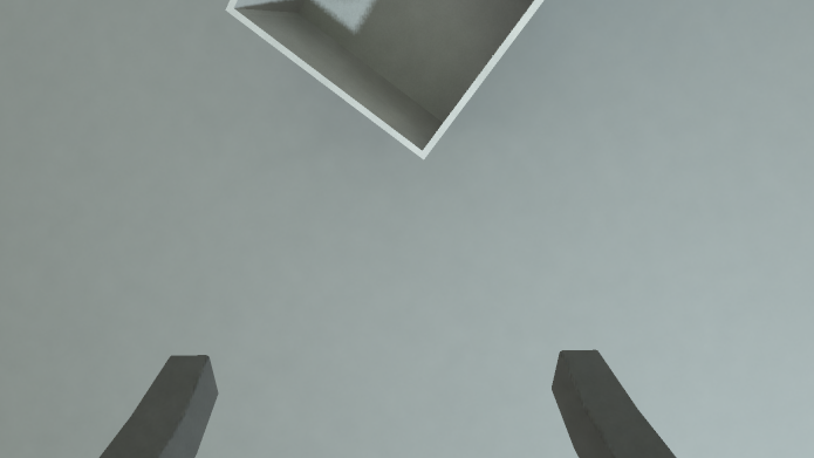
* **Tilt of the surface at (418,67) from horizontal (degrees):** 0 degrees
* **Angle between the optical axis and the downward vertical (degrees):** 24 degrees
